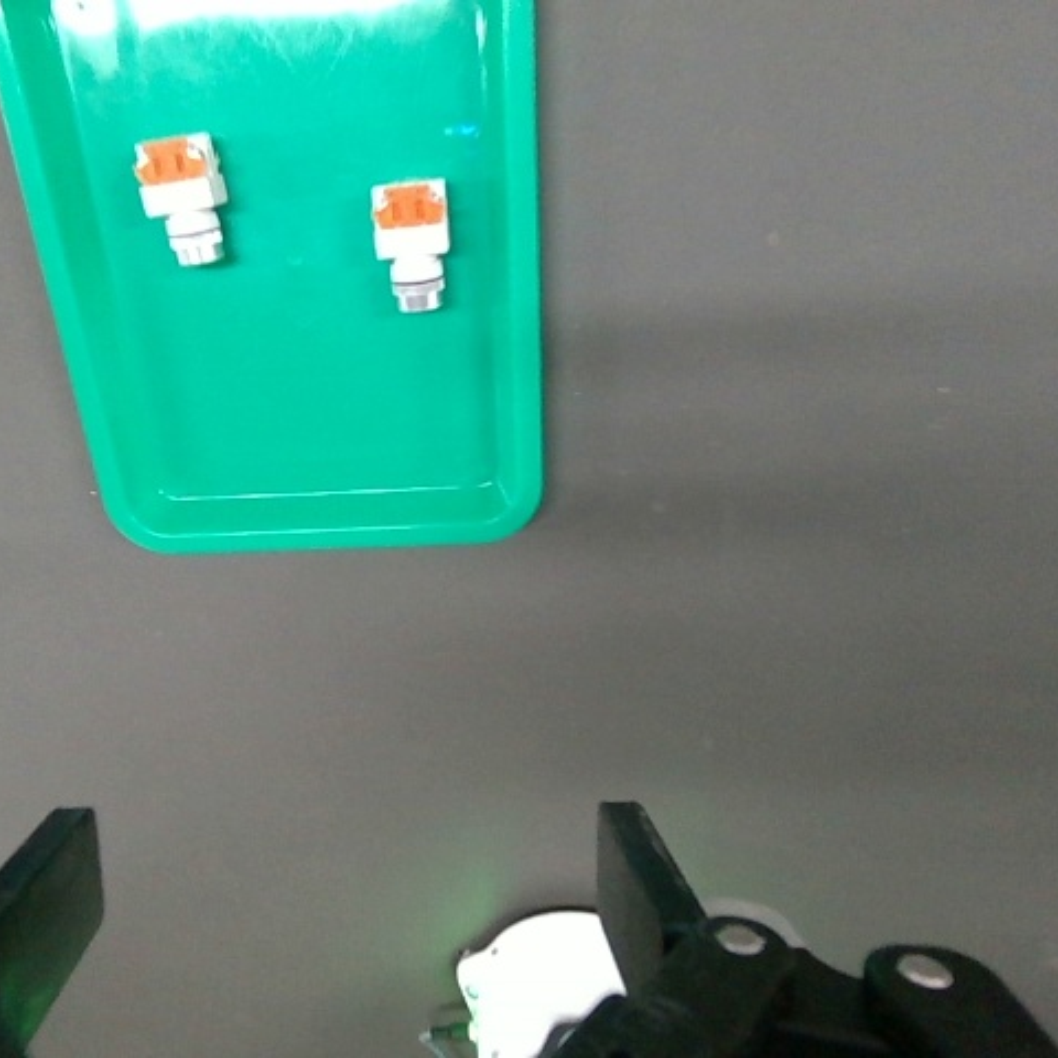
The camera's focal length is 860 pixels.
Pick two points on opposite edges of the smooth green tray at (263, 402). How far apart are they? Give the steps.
Actual span: about 26.2 cm
Opposite edges: (47, 276), (538, 271)
Span in pixels = sqrt((538 - 47)^2 + (276 - 271)^2) = 491 px
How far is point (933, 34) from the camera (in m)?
0.398
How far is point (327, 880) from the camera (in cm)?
68.5
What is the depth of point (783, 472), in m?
0.500
